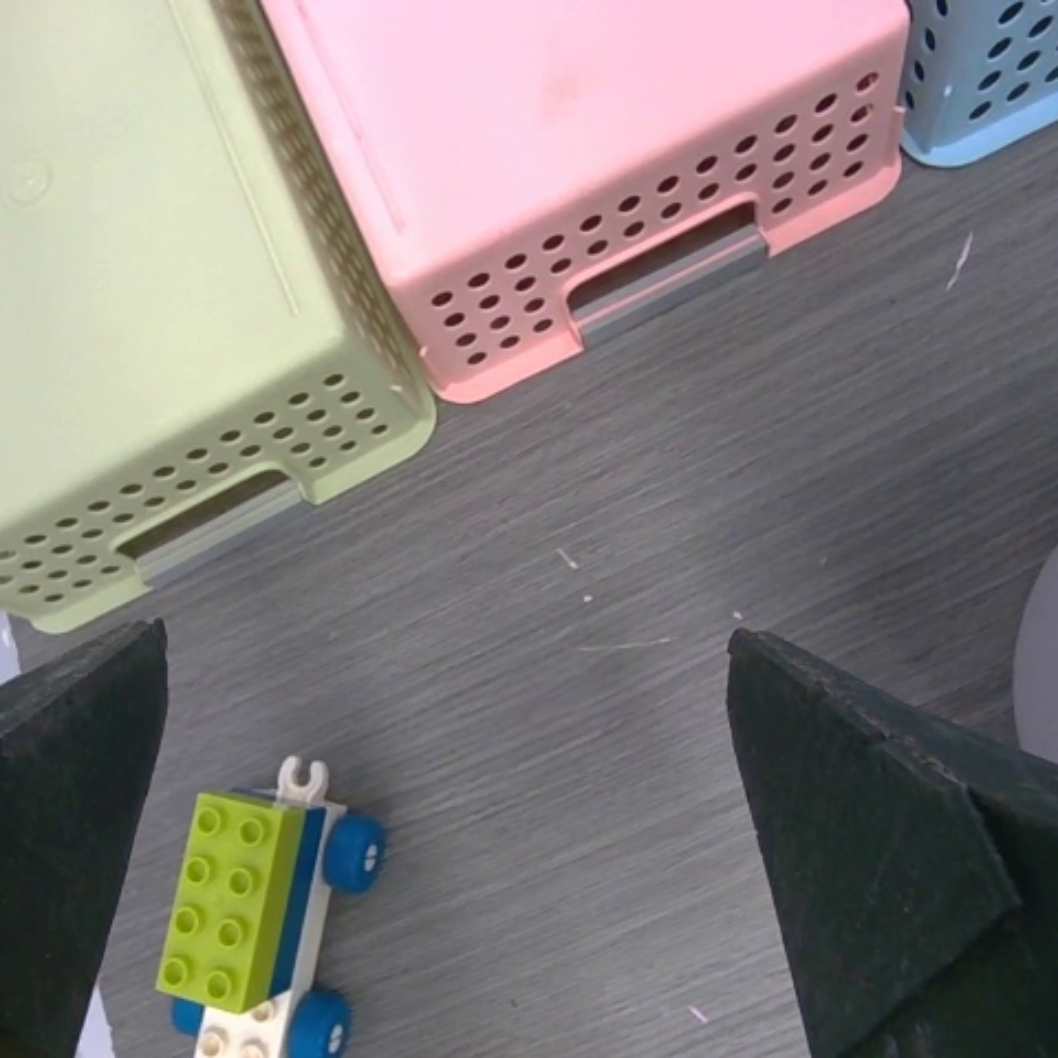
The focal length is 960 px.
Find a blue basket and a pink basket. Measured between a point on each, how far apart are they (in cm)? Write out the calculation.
Blue basket: pixel (1008, 65), depth ≈ 33.4 cm
Pink basket: pixel (547, 131), depth ≈ 32.3 cm
Gap in the image plane ≈ 16.7 cm
Depth gap = 33.4 − 32.3 = 1.1 cm
Straight-line distance = √(gap in the image plane² + depth gap²) = √(16.7² + 1.1²) = 16.7 cm
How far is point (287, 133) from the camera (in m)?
0.370
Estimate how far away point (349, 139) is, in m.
0.344
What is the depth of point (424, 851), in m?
0.359
